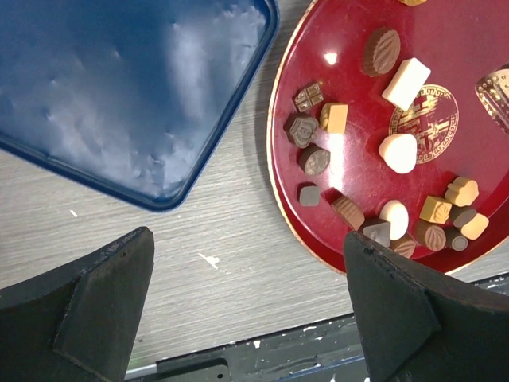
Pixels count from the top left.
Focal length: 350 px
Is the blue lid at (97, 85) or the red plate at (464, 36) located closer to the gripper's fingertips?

the blue lid

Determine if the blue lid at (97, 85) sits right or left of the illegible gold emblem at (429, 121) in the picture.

left

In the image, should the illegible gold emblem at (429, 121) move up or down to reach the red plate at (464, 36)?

up

